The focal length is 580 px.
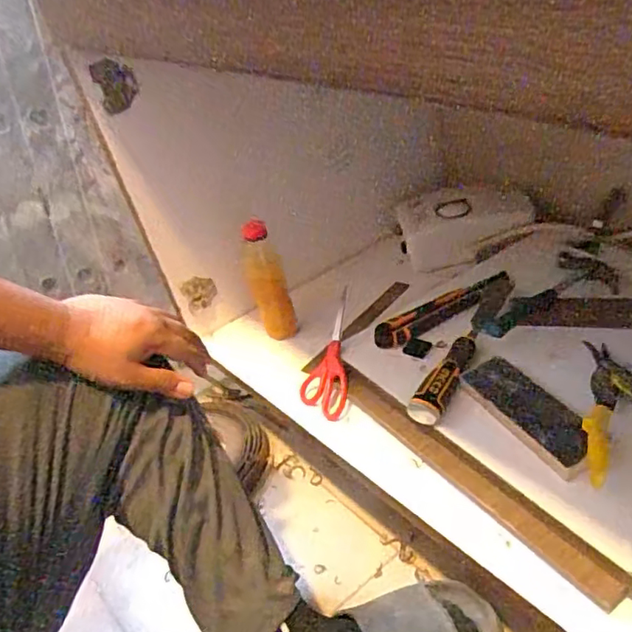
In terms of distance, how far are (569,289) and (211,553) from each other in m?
0.541

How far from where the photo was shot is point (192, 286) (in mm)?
904

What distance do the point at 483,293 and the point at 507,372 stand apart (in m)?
0.172

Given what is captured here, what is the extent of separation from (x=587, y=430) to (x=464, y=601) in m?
0.236

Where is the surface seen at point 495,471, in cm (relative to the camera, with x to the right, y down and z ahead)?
(18.2, 15.8, 55.6)

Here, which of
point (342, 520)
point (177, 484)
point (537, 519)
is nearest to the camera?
point (537, 519)

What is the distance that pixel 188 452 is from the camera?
1.951 ft

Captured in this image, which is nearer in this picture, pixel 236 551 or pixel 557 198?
pixel 236 551

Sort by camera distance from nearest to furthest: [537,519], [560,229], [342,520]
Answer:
1. [537,519]
2. [342,520]
3. [560,229]

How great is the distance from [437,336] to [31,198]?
0.794m

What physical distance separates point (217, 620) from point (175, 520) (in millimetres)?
105

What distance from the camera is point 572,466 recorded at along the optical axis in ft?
1.696

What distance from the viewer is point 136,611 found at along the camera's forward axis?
76.0 cm

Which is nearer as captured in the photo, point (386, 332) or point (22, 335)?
point (22, 335)

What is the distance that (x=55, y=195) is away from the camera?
1131mm

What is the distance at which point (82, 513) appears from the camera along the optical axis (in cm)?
54.0

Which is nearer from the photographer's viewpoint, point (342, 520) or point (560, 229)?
point (342, 520)

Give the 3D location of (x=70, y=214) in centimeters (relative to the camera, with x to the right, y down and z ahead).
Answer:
(-43.0, -17.3, 114.7)

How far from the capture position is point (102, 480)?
0.561 meters

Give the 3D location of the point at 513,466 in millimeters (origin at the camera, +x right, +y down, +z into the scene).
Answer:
(198, 151, 548)

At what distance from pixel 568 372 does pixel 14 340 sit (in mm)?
557

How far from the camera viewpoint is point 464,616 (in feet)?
1.909

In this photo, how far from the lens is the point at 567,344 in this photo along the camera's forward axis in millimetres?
673
